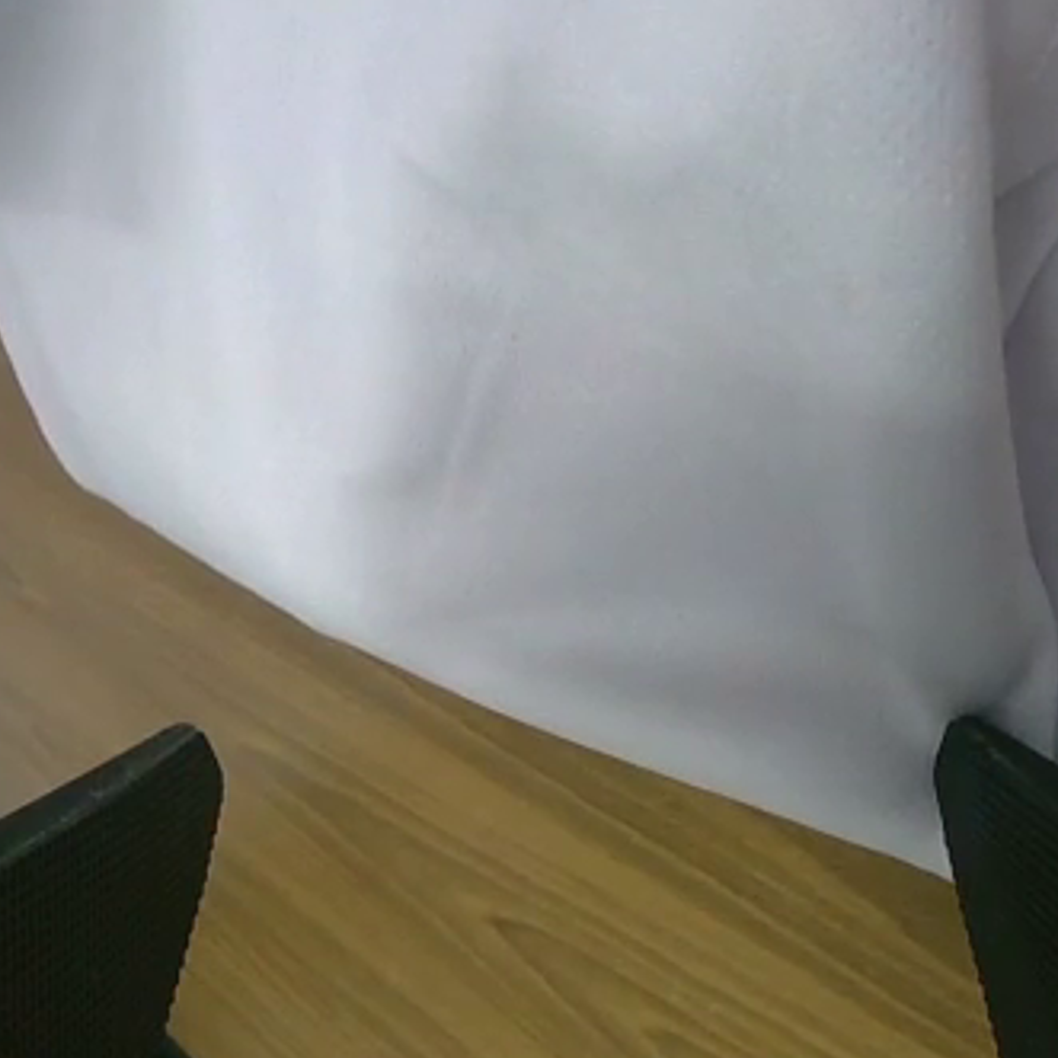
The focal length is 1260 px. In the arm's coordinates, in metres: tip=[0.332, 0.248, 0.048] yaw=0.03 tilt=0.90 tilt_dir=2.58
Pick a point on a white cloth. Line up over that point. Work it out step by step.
White cloth: at (647, 257)
Going straight down, the gripper lands at: (659, 704)
Gap right in the picture ≈ 0.008 m
Gap up in the picture ≈ 0.058 m
Picture right, in the arm's axes = (cos(yaw), sin(yaw)) = (cos(0.03), sin(0.03)) = (1.000, 0.030)
Picture up, in the arm's axes = (-sin(yaw), cos(yaw)) = (-0.030, 1.000)
Move = gap right × picture right + gap up × picture up = 0.008 × (1.000, 0.030) + 0.058 × (-0.030, 1.000) = (0.006, 0.058) m
Target = tip + move = (0.332, 0.248) + (0.006, 0.058) = (0.338, 0.306) m
Length of the move = √(0.006² + 0.058²) = 0.058 m
Already lined up (within 0.02 m)? 0.058 ≥ 0.02, so no
